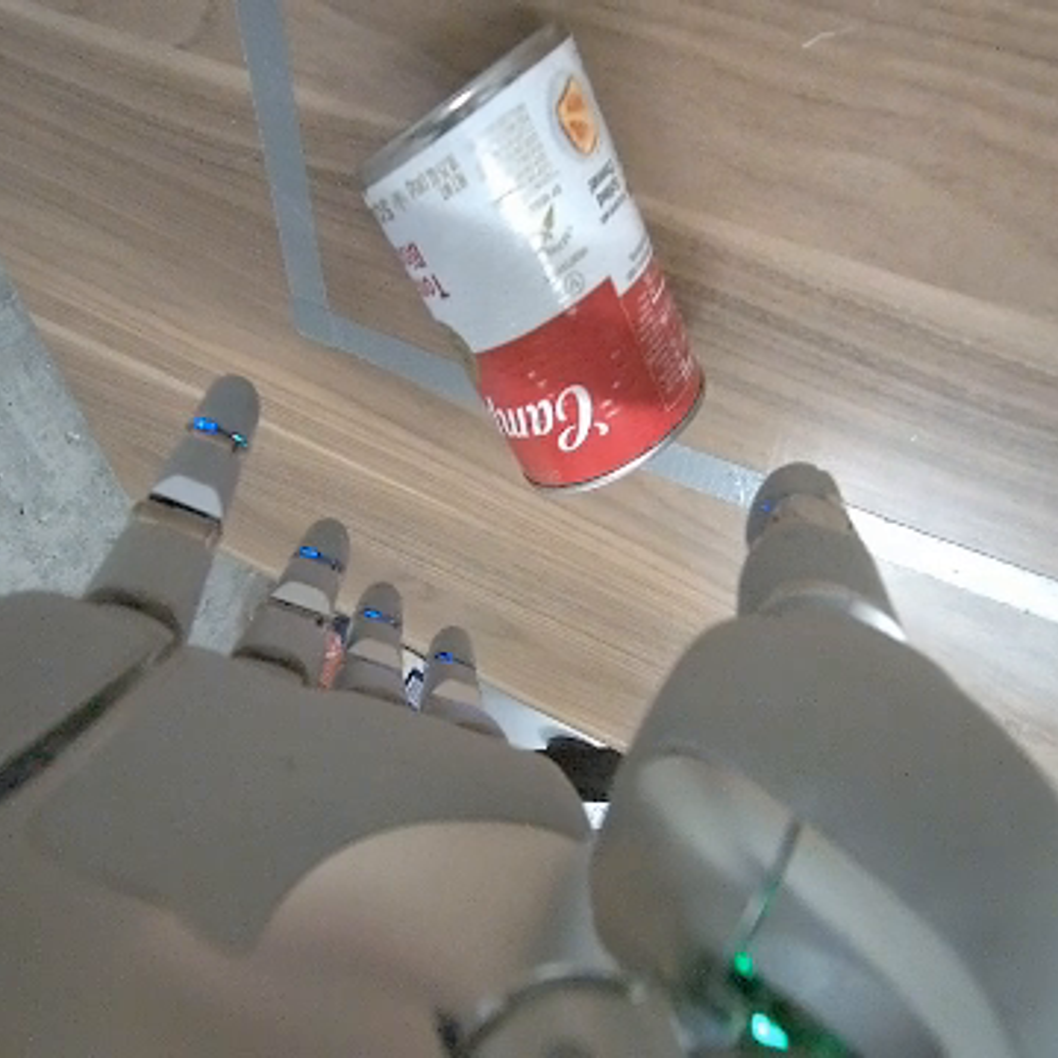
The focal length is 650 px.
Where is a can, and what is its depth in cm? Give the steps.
Location: (501, 204)
Edge pixels: (449, 328), (640, 217)
Size in pixels = √((640 − 449)² + (328 − 217)²) = 221 px
Actual size ≈ 5.8 cm
Depth = focal length × actual size / size in pixels = 650 × 5.8 / 221 = 17.1 cm
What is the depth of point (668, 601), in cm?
32.4
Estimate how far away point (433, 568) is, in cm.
39.9
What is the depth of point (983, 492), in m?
0.22
